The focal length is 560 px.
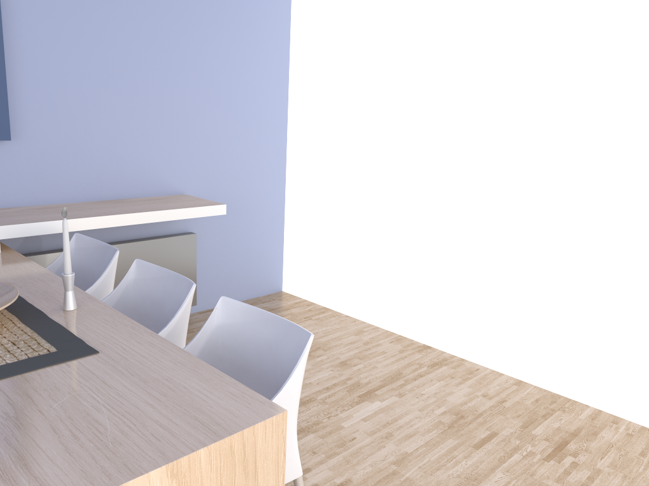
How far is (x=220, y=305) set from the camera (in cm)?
187

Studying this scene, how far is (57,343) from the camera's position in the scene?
161cm

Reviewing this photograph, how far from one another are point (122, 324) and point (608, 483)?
198cm

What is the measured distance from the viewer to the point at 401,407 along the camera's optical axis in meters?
2.78

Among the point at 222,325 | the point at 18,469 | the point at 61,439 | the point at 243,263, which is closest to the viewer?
the point at 18,469

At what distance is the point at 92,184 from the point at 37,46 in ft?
2.53

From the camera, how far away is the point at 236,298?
4179 mm

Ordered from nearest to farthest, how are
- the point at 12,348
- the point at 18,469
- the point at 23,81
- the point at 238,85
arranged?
the point at 18,469 < the point at 12,348 < the point at 23,81 < the point at 238,85

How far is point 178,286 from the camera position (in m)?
2.15

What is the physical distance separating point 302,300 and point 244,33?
6.41 ft

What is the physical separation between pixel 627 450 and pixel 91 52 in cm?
335

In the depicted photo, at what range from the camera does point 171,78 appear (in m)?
3.47

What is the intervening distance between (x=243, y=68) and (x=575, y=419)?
2930 mm

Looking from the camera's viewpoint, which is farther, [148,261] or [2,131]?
[148,261]

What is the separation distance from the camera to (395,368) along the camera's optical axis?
3208mm

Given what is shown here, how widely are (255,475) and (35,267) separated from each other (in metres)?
1.54

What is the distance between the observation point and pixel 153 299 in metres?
2.24

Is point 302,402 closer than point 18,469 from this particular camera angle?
No

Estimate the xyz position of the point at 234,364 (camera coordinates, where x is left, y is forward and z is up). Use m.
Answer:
(0.30, 1.85, -0.40)

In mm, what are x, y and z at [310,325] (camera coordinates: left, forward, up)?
(92, 3798, -559)

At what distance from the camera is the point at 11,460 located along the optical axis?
109 centimetres

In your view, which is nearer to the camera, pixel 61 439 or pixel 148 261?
pixel 61 439

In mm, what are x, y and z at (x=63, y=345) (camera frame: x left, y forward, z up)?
(742, 1595, -292)
